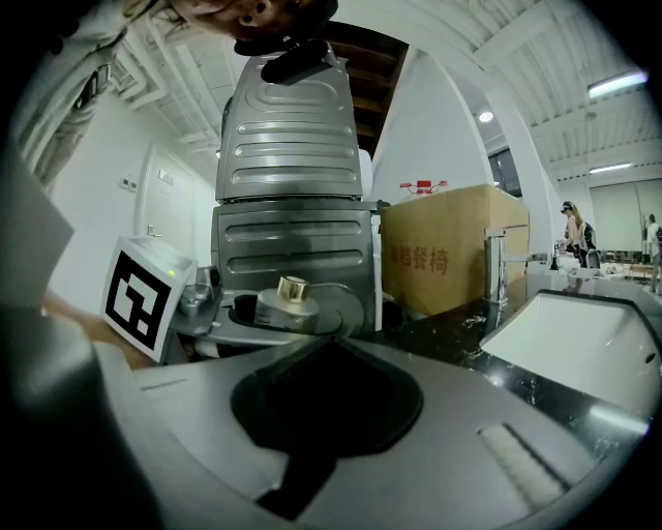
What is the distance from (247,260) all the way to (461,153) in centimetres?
129.9

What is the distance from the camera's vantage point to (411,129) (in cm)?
102.5

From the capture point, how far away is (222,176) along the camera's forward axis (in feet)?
1.25

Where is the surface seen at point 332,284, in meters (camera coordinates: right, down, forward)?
(-0.002, 0.065, 0.482)

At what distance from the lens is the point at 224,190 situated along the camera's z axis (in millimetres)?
387

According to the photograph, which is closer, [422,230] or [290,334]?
[290,334]

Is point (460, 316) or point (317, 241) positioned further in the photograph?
point (317, 241)

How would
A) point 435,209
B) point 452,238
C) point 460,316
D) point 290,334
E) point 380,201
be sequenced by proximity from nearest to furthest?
point 290,334 → point 460,316 → point 452,238 → point 435,209 → point 380,201

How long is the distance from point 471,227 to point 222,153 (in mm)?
777

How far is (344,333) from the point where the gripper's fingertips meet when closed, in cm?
44.0

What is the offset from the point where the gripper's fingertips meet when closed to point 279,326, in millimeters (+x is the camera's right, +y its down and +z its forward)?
(-40, 3, 22)

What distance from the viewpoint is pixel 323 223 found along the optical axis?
18.22 inches

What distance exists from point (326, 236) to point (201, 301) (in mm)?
393

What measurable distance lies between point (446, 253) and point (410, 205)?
0.794ft

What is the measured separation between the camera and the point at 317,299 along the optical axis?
1.556 feet

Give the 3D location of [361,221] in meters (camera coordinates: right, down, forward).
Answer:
(0.092, -0.137, 0.490)

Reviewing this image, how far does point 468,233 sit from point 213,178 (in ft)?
11.95

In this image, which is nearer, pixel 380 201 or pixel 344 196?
pixel 344 196

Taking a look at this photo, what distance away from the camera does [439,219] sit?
0.45 meters

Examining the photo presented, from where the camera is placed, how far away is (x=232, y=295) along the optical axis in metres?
0.16

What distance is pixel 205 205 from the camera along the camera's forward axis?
2.21 metres

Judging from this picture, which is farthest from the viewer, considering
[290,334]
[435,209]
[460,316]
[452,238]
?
[435,209]

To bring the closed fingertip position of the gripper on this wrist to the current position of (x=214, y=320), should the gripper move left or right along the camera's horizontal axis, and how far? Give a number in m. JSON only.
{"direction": "left", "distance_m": 0.087}

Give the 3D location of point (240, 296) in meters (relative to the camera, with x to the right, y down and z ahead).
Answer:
(-0.107, 0.039, 0.163)

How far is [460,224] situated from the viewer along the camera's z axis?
37.5 centimetres

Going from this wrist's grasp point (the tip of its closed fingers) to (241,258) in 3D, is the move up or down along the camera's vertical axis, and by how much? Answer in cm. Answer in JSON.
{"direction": "up", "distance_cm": 6.8}

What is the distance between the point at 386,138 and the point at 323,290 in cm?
177.4
